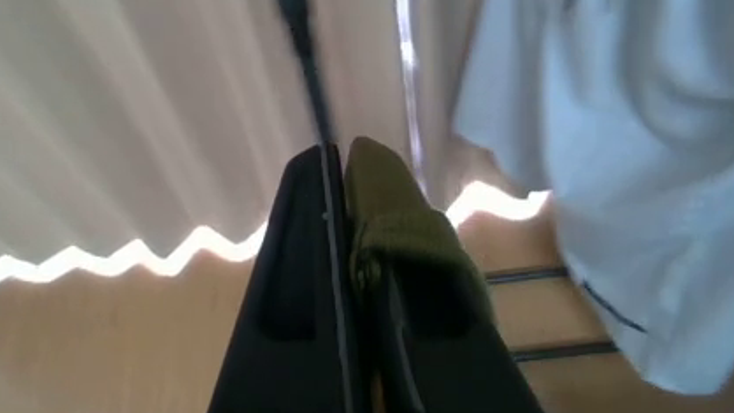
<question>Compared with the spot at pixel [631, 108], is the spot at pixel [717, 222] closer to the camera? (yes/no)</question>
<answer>yes</answer>
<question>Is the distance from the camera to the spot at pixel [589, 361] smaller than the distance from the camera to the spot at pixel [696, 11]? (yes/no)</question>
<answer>no</answer>
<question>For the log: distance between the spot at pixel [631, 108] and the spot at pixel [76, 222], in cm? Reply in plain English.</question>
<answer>Going straight from the spot at pixel [631, 108] to the spot at pixel [76, 222] covers 98.7cm.</answer>
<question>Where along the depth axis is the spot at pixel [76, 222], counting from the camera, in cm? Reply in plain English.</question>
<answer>The scene depth at the spot at pixel [76, 222] is 108.8cm.</answer>
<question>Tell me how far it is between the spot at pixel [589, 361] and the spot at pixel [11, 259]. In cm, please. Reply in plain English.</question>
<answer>Going straight from the spot at pixel [589, 361] to the spot at pixel [11, 259] covers 118.6cm.</answer>
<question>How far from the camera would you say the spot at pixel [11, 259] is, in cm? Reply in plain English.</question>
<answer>The spot at pixel [11, 259] appears at a camera distance of 116.9cm.</answer>
